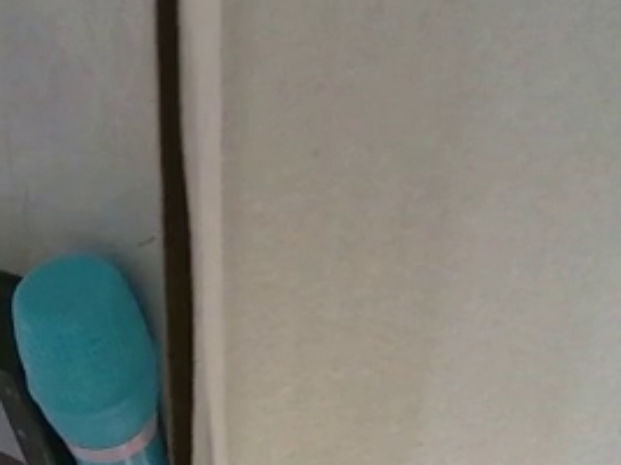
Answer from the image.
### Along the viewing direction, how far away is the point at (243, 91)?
About 21.5 cm.

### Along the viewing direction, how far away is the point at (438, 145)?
About 20.9 cm.

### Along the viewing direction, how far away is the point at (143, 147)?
About 26.9 cm.

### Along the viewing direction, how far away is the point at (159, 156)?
About 26.5 cm.

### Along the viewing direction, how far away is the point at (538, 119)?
About 19.7 cm.

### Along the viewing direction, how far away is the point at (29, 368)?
About 29.0 cm.

